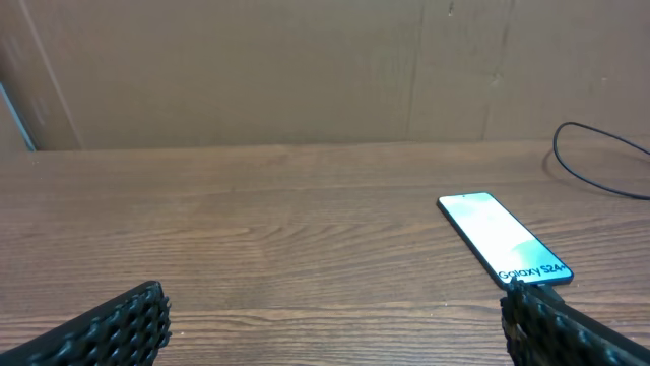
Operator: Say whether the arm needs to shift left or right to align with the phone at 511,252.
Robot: Right.
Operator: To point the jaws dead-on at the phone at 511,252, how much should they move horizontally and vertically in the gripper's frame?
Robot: 19.5 cm to the right and 14.4 cm down.
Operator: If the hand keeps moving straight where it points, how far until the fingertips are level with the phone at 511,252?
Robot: 20.7 cm.
